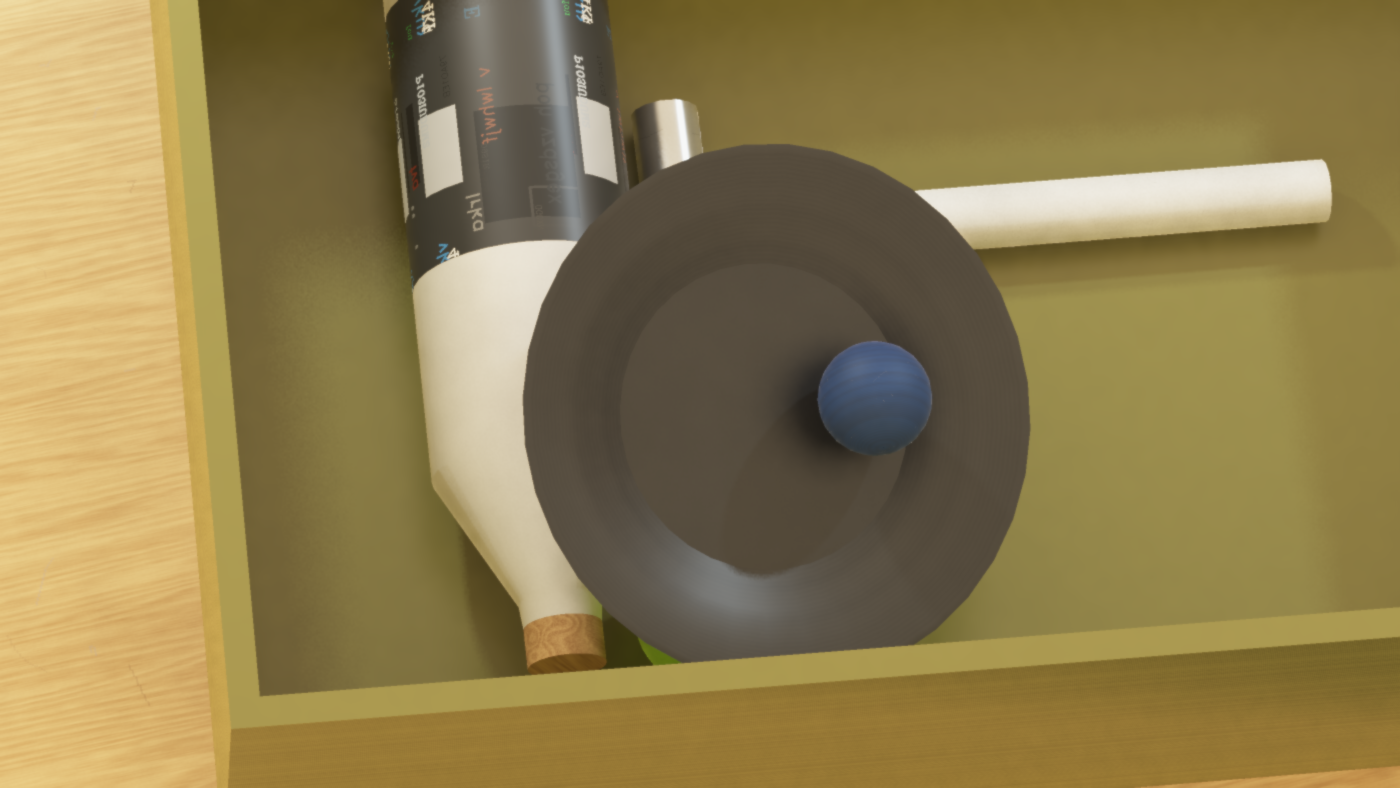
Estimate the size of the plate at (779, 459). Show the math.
True size ≈ 19.1 cm
Opposite edges: (755, 144), (795, 654)
Size in the image = √((795 - 755)² + (654 - 144)²) = 512 px
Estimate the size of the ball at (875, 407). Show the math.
True size ≈ 4.2 cm
Opposite edges: (875, 341), (875, 455)
Size in the image = 455 - 341 = 114 px
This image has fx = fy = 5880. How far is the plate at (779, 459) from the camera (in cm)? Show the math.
Distance = focal length × true size / size in the image = 5880 × 19.1 / 512 = 219.4 cm
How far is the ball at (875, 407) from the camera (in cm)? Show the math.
Distance = focal length × true size / size in the image = 5880 × 4.2 / 114 = 216.6 cm
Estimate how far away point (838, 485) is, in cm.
221.8
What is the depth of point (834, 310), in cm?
222.3
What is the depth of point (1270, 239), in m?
2.36
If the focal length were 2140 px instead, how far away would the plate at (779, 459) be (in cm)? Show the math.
Distance = focal length × true size / size in the image = 2140 × 19.1 / 512 = 79.8 cm
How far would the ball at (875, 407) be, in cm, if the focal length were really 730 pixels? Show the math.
Distance = focal length × true size / size in the image = 730 × 4.2 / 114 = 26.9 cm
